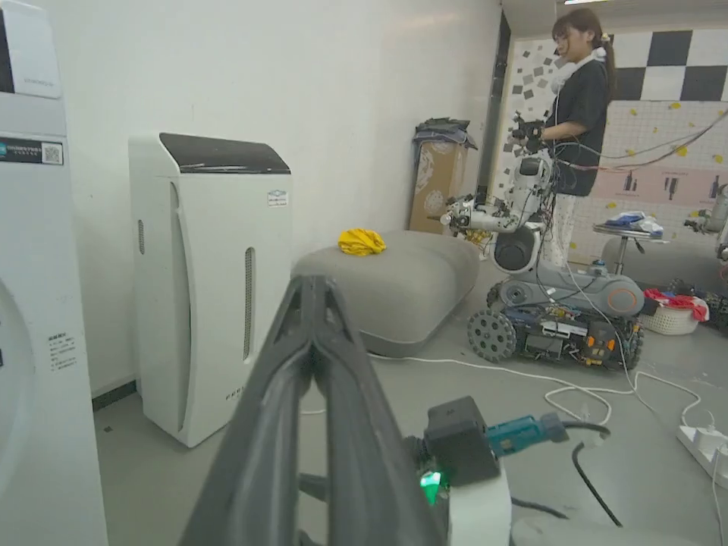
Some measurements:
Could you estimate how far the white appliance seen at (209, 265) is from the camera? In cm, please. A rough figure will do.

80 cm

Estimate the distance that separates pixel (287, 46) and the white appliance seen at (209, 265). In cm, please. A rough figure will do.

100 cm

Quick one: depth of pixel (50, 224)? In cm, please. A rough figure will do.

37 cm

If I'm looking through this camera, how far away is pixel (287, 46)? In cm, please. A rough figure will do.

134 cm

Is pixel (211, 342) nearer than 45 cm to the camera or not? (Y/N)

N

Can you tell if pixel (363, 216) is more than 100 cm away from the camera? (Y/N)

Y

